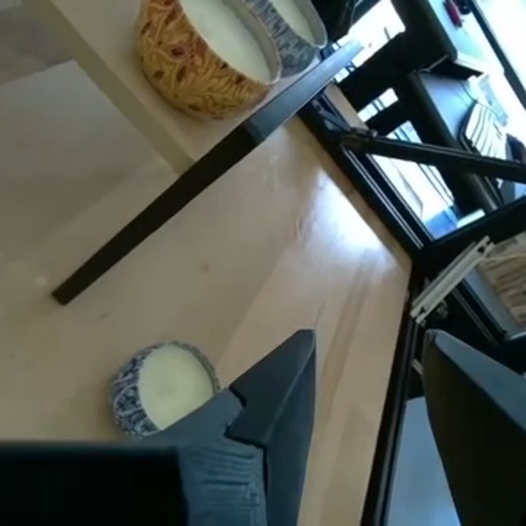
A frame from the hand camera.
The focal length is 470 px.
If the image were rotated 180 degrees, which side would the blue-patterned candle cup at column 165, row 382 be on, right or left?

right

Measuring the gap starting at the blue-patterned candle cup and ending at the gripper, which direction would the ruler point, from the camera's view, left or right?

right

